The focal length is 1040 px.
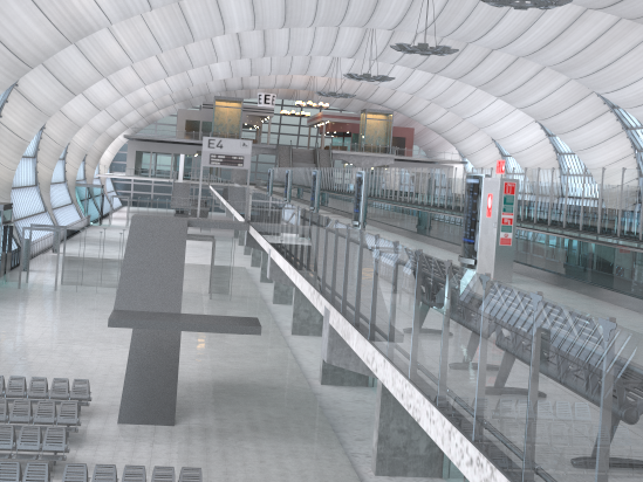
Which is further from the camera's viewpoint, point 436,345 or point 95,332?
point 95,332

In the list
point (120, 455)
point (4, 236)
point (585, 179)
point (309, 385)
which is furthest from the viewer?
point (4, 236)

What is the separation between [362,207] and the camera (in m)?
33.2

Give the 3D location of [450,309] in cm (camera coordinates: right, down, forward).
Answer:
(91, 48, 733)

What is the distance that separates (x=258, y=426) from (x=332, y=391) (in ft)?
19.4

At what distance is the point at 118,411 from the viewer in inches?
1097

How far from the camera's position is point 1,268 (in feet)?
168

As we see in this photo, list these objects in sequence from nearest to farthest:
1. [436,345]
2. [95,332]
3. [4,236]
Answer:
[436,345], [95,332], [4,236]

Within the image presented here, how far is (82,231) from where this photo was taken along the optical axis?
2034 inches

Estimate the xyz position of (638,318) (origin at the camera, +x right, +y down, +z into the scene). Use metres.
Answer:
(4.30, 1.05, 14.12)

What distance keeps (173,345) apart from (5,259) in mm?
23764

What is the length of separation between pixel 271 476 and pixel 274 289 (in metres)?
30.7

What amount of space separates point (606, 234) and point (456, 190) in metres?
12.4

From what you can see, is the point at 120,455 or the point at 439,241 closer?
the point at 120,455

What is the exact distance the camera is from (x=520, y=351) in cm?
577

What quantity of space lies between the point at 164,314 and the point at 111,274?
2686 centimetres

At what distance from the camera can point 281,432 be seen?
26889 mm

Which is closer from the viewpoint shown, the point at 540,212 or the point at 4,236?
the point at 540,212

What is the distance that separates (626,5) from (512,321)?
48239 millimetres

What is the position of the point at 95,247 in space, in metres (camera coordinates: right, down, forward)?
(-11.20, 0.30, 51.80)

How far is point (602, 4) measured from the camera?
51.3 m

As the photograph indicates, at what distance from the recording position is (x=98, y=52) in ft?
205

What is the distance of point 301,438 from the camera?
26446 millimetres
